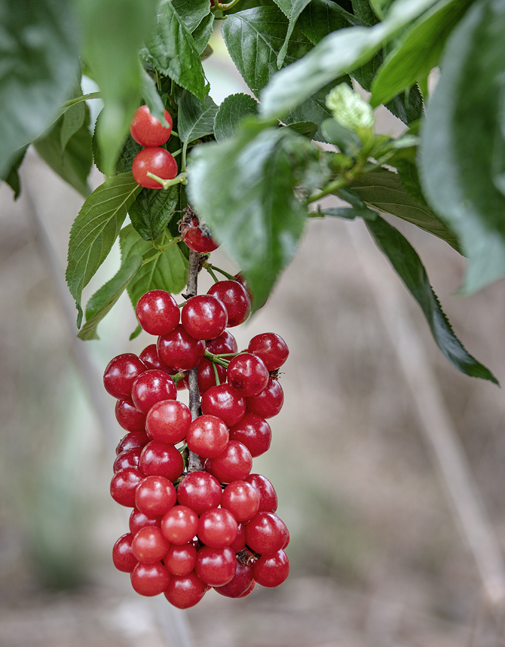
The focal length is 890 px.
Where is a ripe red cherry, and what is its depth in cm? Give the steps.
Location: (204, 317)
Opposite edges: (183, 308), (226, 325)
Size in the image = √((226 − 183)² + (325 − 308)²) = 46 px
Physical size ≈ 1.5 cm
Depth = focal length × physical size ÷ size in the image = 890 × 1.5 ÷ 46 = 29.0 cm
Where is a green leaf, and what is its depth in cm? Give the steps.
Location: (254, 199)
Opposite edges: (249, 124), (260, 303)
Size in the image = √((260 − 249)² + (303 − 124)²) = 179 px
Physical size ≈ 4.6 cm
Depth = focal length × physical size ÷ size in the image = 890 × 4.6 ÷ 179 = 22.9 cm
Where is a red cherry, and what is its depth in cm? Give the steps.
Location: (153, 166)
Opposite edges: (133, 173), (175, 159)
Size in the image = √((175 − 133)² + (173 − 159)²) = 44 px
Physical size ≈ 1.4 cm
Depth = focal length × physical size ÷ size in the image = 890 × 1.4 ÷ 44 = 28.3 cm
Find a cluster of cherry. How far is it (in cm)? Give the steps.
Location: (209, 446)
Opposite edges: (197, 296), (199, 598)
Size in the image = √((199 − 197)² + (598 − 296)²) = 302 px
Physical size ≈ 9.9 cm
Depth = focal length × physical size ÷ size in the image = 890 × 9.9 ÷ 302 = 29.2 cm
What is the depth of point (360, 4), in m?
0.302
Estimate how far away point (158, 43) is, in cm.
28.1
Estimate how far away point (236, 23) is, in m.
0.321
